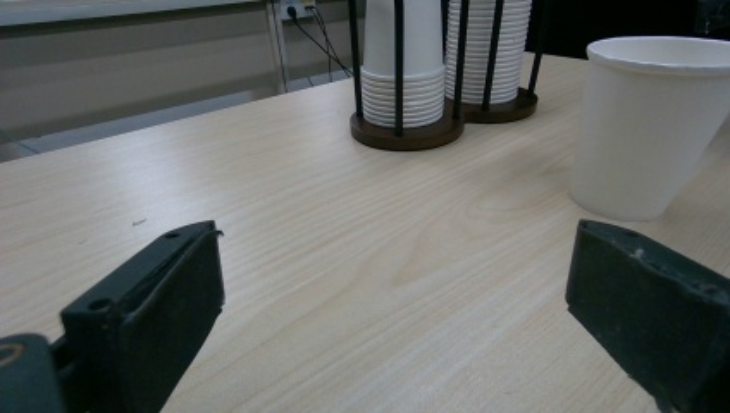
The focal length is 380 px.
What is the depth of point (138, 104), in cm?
145.3
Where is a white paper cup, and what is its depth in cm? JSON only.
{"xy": [658, 81], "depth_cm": 17.4}
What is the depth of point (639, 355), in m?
0.070
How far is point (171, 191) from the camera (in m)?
0.276
